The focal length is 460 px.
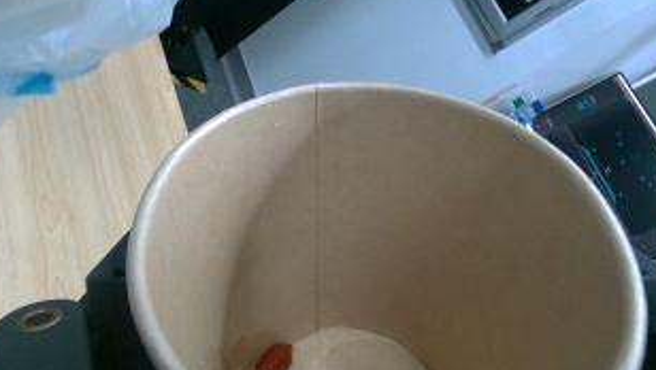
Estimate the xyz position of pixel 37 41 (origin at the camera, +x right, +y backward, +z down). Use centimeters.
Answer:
(-12.1, -19.0, -6.0)

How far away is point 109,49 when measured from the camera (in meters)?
0.217

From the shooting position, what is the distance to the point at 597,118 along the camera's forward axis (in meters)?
1.574

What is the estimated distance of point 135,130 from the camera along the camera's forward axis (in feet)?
1.581

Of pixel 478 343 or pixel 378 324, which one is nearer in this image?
pixel 478 343

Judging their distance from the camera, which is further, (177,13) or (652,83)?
(652,83)

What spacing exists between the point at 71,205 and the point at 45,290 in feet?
0.258

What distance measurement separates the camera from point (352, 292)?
5.59 inches

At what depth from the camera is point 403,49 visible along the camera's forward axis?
1.485 metres

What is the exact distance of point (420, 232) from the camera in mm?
121

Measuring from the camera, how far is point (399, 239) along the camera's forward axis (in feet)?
0.412

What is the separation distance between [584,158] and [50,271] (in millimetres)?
1639

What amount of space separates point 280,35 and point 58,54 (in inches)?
63.55

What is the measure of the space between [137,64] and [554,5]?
116.5 centimetres

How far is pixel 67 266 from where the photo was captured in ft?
1.159

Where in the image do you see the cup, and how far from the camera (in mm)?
(378, 256), 132 mm

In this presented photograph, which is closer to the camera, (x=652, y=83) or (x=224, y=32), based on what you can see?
(x=224, y=32)

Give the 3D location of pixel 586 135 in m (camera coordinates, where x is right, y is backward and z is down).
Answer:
(0.873, -1.580, -0.169)
